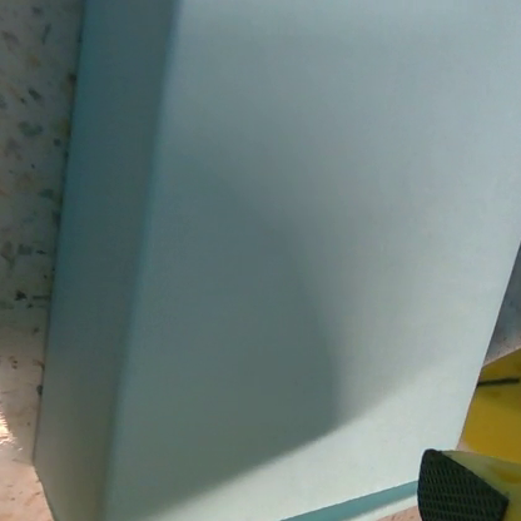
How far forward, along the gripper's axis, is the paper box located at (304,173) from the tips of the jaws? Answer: 1.5 centimeters
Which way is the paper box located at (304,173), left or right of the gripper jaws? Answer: right
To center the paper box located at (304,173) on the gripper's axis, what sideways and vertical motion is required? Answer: right by 1.6 centimeters and up by 5.4 centimeters
